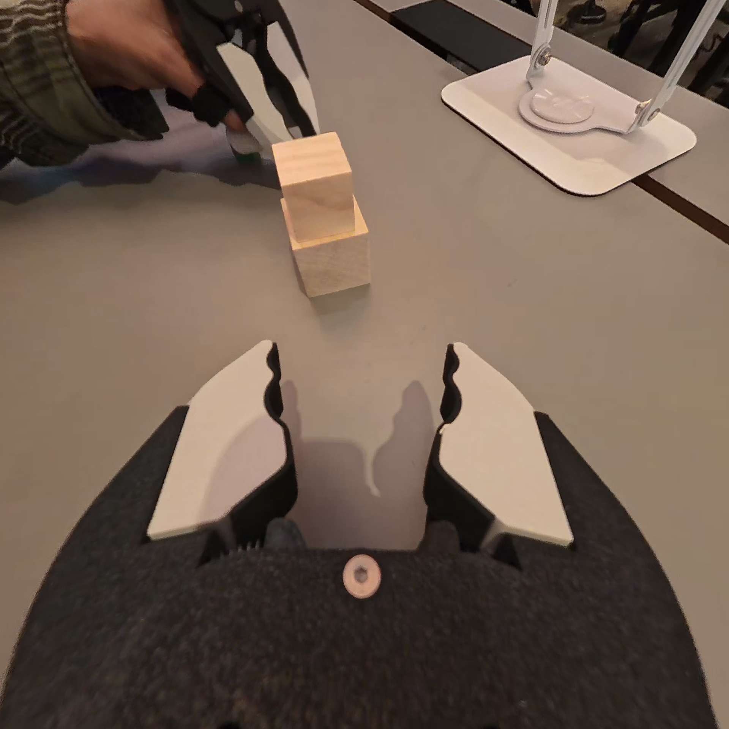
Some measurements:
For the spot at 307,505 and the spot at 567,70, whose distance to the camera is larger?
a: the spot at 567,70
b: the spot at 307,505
a
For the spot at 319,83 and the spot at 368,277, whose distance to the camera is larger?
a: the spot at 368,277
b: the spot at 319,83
b
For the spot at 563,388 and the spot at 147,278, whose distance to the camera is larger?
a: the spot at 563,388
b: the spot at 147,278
b
